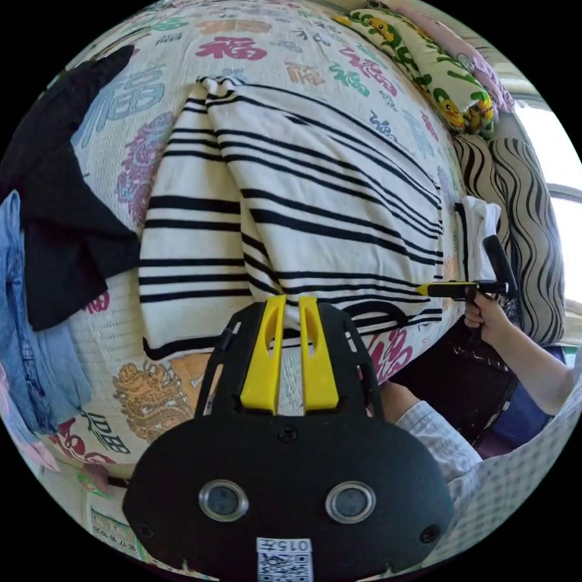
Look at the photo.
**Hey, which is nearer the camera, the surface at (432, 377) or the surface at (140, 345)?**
The surface at (140, 345).

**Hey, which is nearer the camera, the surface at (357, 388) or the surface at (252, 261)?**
The surface at (357, 388).

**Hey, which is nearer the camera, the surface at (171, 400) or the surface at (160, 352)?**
The surface at (160, 352).

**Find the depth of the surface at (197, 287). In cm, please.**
Around 16.0 cm.

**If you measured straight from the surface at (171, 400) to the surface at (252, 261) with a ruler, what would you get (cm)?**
Around 19.7 cm.

